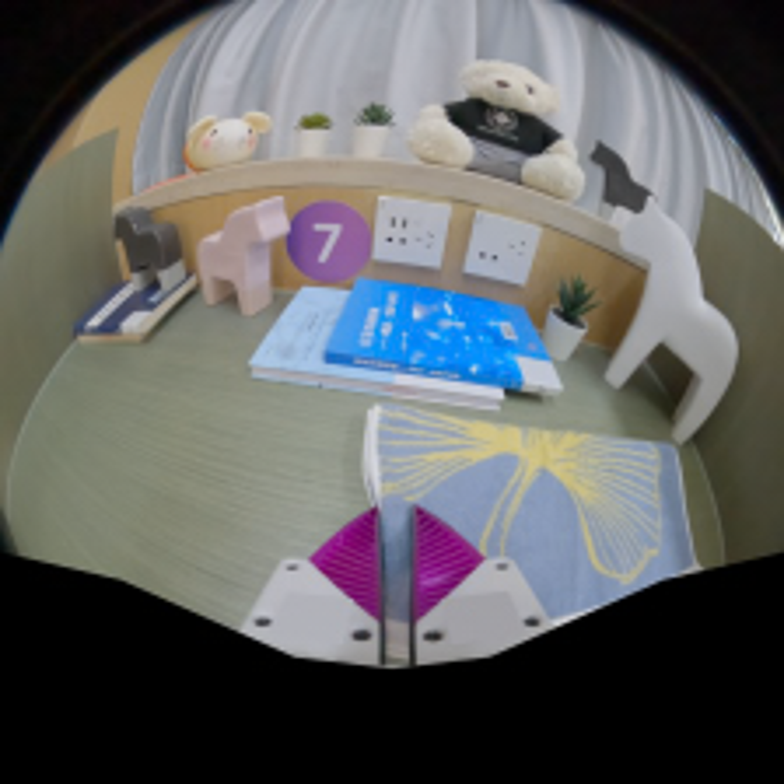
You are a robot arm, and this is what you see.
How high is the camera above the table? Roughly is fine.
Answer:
The camera is at 202 millimetres.
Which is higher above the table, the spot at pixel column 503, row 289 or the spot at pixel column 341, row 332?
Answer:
It's the spot at pixel column 503, row 289.
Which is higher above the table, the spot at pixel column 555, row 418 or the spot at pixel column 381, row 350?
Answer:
It's the spot at pixel column 381, row 350.
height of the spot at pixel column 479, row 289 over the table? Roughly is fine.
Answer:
It's 43 millimetres up.
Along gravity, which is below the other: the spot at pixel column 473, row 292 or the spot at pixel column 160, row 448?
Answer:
It's the spot at pixel column 160, row 448.
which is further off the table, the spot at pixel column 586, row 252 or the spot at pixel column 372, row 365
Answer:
The spot at pixel column 586, row 252 is higher.
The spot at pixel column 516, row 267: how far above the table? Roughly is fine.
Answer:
It's 88 millimetres up.
